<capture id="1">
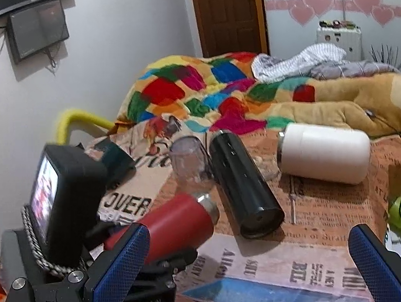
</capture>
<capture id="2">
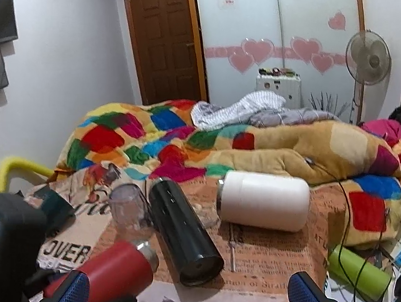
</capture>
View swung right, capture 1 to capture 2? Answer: Yes.
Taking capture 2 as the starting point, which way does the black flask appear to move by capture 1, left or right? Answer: Right.
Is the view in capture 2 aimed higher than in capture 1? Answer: Yes.
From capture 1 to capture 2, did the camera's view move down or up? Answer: Up.
